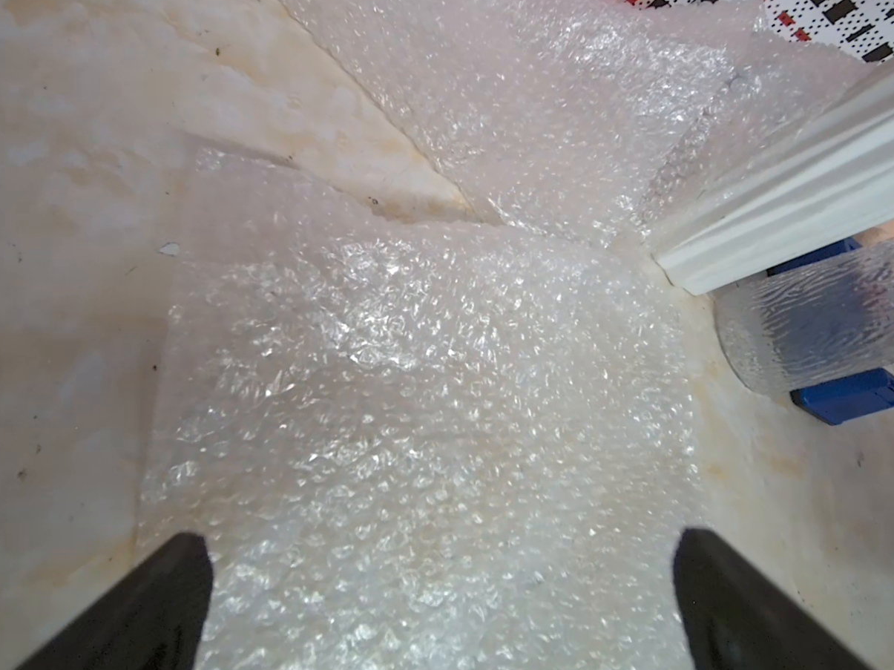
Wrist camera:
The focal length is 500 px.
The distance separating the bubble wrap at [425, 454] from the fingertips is 5 in.
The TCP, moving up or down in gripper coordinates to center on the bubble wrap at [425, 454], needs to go 3 in down.
